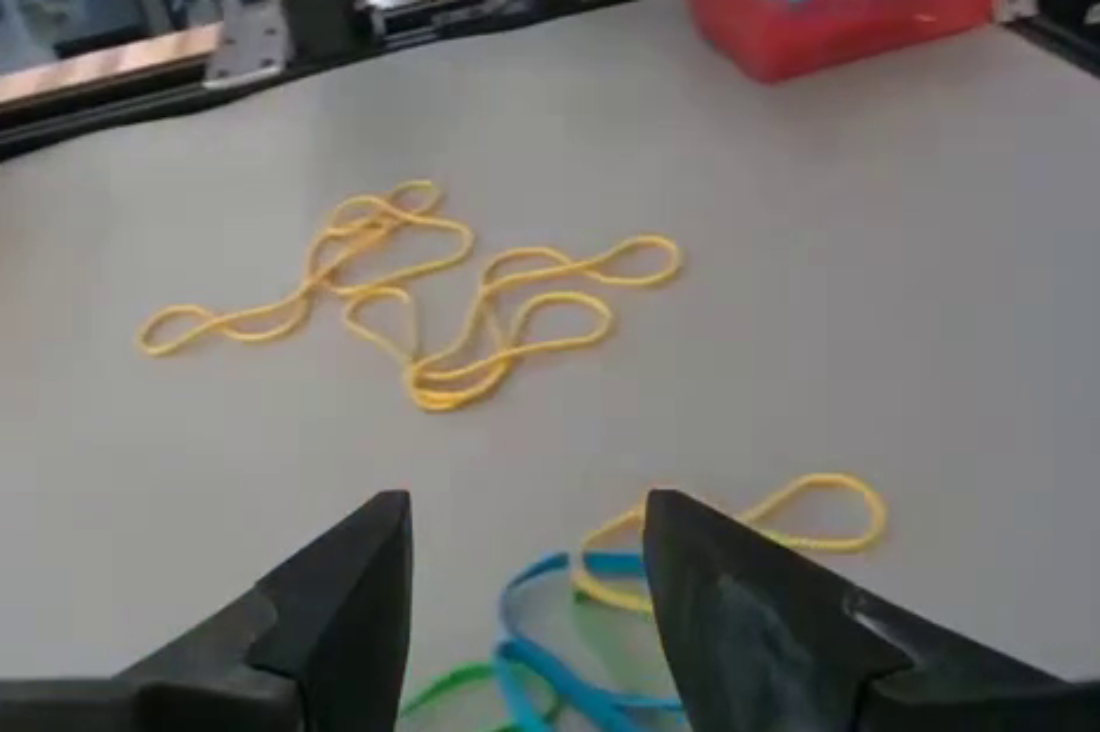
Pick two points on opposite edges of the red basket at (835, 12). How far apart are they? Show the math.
Real size: about 14.9 cm
Opposite edges: (696, 23), (985, 23)
Size in pixels = 985 - 696 = 289 px
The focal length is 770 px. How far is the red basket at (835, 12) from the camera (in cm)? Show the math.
Distance from the camera = focal length * real size / size in pixels = 770 * 14.9 / 289 = 39.7 cm
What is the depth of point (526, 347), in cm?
29.2
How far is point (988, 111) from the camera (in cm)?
35.2
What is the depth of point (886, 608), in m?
0.070
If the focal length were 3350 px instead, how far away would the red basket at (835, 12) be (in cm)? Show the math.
Distance from the camera = focal length * real size / size in pixels = 3350 * 14.9 / 289 = 172.7 cm
